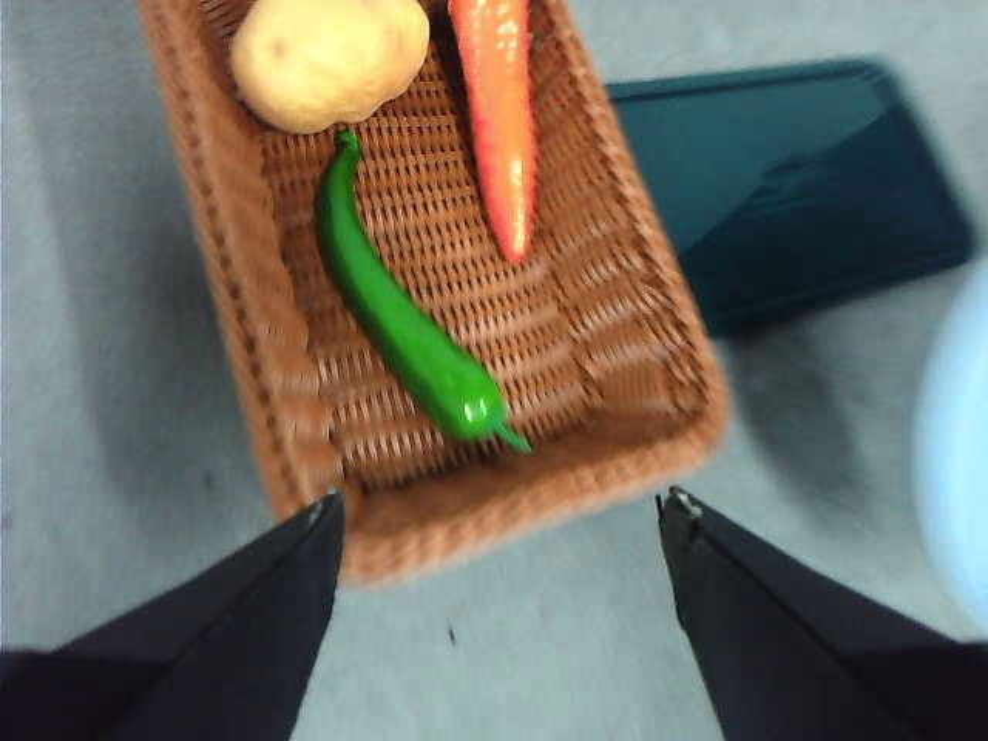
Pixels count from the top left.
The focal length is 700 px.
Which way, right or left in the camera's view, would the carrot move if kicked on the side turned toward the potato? right
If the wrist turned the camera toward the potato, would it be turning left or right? left
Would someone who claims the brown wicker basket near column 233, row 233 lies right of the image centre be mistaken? yes
